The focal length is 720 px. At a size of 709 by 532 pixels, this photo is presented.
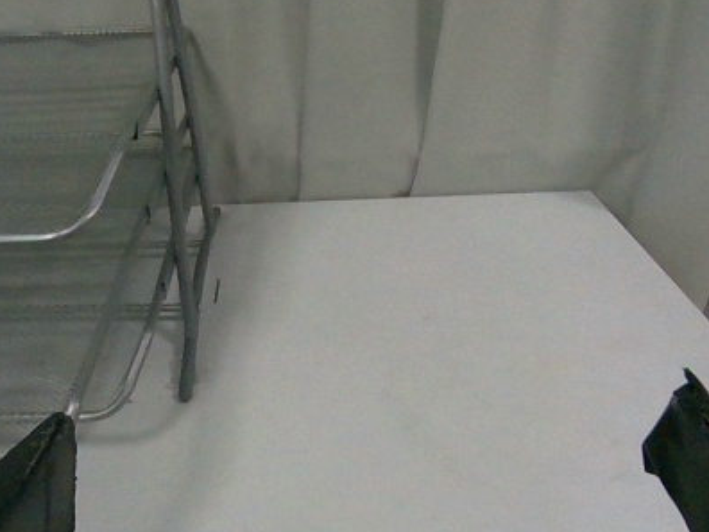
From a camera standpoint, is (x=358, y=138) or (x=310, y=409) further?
(x=358, y=138)

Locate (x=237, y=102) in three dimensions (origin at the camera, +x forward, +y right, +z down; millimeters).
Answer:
(680, -114, -158)

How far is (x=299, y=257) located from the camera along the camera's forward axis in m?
0.66

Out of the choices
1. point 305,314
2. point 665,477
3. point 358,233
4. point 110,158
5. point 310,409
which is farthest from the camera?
point 358,233

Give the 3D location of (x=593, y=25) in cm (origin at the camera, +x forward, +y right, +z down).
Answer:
(67.6, 21.9, -22.2)

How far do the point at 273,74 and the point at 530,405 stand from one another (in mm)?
378

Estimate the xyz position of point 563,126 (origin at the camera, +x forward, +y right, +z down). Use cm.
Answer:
(73.5, 20.7, -14.0)

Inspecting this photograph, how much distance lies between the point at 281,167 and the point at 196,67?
0.439 feet

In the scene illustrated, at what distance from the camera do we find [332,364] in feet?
1.75

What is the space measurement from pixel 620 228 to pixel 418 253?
0.21 m

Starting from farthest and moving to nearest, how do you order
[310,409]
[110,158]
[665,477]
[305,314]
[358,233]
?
[358,233] → [305,314] → [310,409] → [110,158] → [665,477]

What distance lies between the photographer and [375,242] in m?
0.68

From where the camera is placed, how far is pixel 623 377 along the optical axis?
1.752ft

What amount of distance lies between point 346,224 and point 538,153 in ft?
0.71

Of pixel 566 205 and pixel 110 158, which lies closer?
pixel 110 158

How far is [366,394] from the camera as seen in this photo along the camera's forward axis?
0.51m

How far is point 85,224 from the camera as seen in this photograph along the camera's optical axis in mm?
356

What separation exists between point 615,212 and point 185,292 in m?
0.49

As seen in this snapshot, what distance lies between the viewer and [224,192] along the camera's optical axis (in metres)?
0.73

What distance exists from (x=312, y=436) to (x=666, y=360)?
0.27m

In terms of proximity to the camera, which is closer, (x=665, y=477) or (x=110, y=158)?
(x=665, y=477)

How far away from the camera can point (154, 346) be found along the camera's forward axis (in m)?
0.54

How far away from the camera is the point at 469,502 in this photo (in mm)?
430
